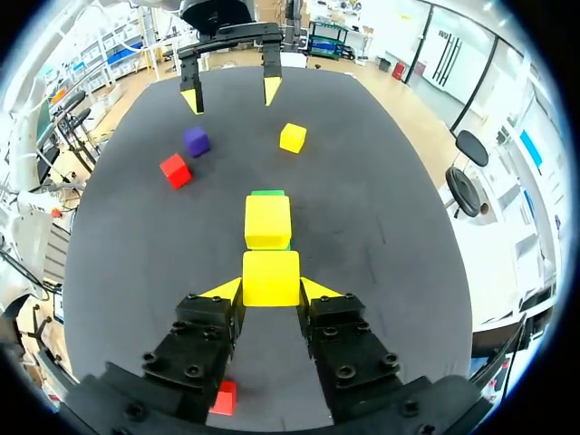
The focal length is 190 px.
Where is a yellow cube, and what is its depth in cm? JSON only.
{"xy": [270, 275], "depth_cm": 10.0}
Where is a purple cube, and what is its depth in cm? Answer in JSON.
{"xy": [196, 140], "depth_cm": 24.3}
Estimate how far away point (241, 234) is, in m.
0.213
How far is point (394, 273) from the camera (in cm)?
20.0
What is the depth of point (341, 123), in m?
0.331
